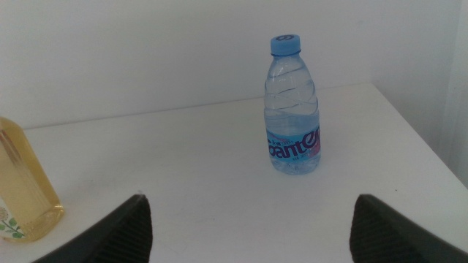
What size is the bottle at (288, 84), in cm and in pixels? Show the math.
Actual span ≈ 16.4 cm
Edges: (286, 35), (294, 174)
Apparent span = sqrt((294 - 286)^2 + (174 - 35)^2) = 139 px
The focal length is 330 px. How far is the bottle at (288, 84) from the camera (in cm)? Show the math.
Depth = focal length * actual span / apparent span = 330 * 16.4 / 139 = 38.9 cm
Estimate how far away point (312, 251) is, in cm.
30.9
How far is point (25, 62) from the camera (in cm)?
61.5
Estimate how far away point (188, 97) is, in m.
0.64
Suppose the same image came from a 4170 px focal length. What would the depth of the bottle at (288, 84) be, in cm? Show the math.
Depth = focal length * actual span / apparent span = 4170 * 16.4 / 139 = 492.0 cm
